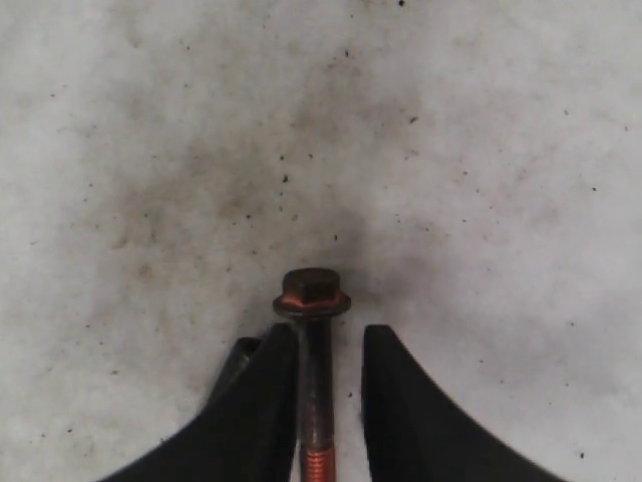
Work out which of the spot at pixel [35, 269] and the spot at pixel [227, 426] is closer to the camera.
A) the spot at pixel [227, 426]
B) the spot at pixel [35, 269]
A) the spot at pixel [227, 426]
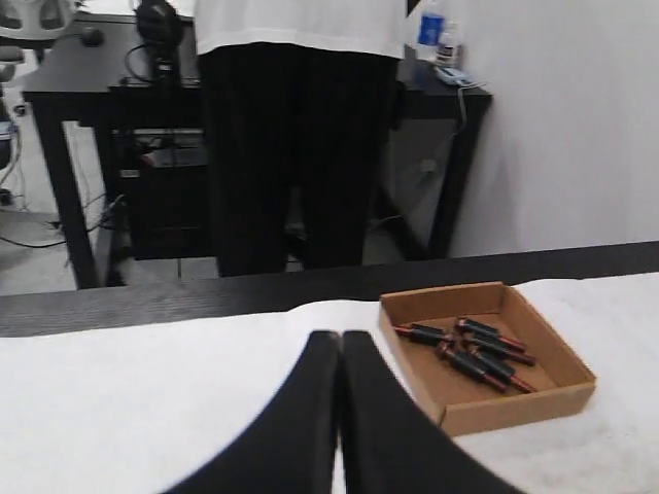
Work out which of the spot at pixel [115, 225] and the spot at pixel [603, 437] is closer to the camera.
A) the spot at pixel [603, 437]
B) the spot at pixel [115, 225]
A) the spot at pixel [603, 437]
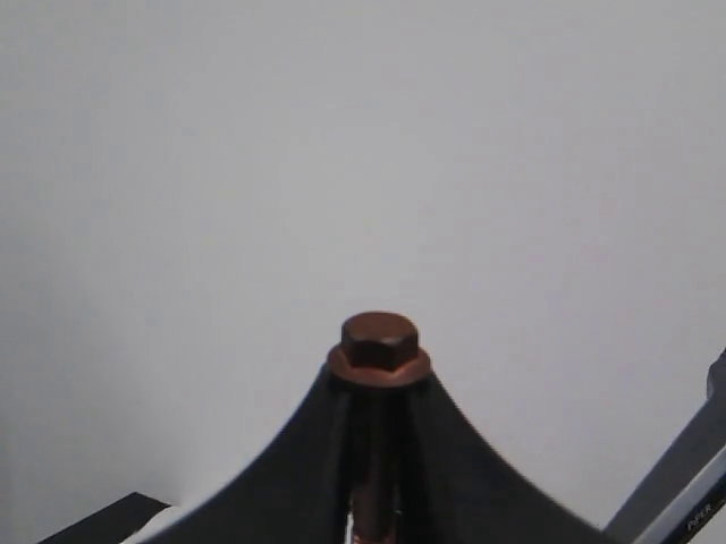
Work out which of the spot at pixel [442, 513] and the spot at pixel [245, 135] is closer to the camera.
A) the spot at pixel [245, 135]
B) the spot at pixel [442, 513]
B) the spot at pixel [442, 513]
